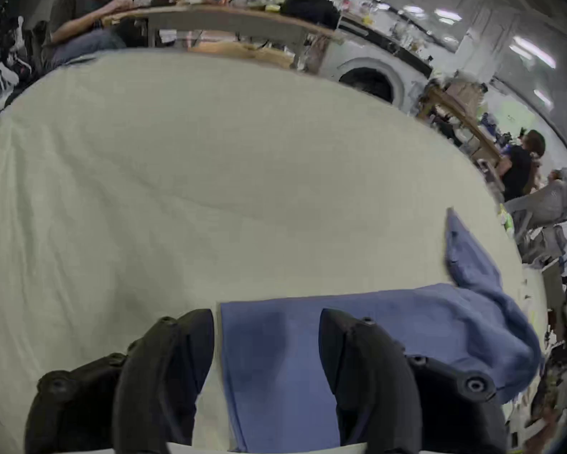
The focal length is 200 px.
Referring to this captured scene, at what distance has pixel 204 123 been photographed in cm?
23.6

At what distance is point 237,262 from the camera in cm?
15.4

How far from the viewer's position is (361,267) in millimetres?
184

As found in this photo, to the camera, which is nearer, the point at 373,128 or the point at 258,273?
the point at 258,273

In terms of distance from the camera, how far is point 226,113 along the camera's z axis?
0.26 m

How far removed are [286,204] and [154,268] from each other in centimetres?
13.1

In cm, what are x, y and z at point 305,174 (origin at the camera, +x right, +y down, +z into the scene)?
(2.6, -6.1, 23.1)

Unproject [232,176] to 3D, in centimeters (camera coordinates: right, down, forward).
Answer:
(-5.1, -5.1, 19.8)

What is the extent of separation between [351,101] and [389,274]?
46.5 centimetres

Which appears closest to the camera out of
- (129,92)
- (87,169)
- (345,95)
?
(87,169)

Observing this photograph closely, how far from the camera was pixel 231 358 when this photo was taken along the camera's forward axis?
11.6 centimetres

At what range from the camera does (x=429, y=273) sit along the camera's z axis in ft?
0.68

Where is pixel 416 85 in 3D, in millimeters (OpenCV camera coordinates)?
(741, -740, 777)

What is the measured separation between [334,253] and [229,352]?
12.1 cm

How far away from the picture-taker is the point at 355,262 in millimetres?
185

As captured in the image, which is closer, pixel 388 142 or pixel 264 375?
pixel 264 375

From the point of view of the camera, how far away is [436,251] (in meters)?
0.23

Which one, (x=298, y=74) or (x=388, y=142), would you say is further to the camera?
(x=298, y=74)

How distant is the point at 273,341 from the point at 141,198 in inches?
6.53

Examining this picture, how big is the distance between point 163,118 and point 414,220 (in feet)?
1.23

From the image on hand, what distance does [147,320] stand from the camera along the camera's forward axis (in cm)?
11.1

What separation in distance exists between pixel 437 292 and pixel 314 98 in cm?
41.5

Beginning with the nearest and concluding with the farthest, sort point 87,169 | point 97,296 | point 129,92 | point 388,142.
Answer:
point 97,296 → point 87,169 → point 129,92 → point 388,142
